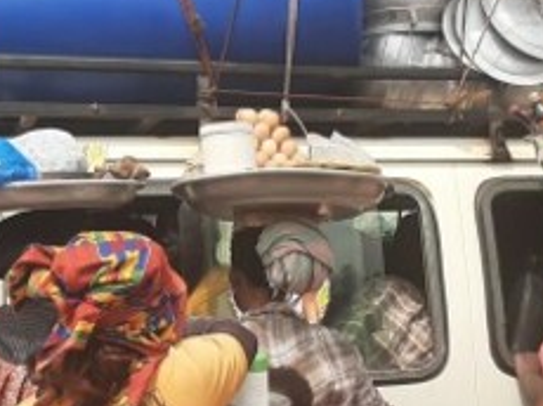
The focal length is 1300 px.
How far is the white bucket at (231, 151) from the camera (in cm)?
319.1
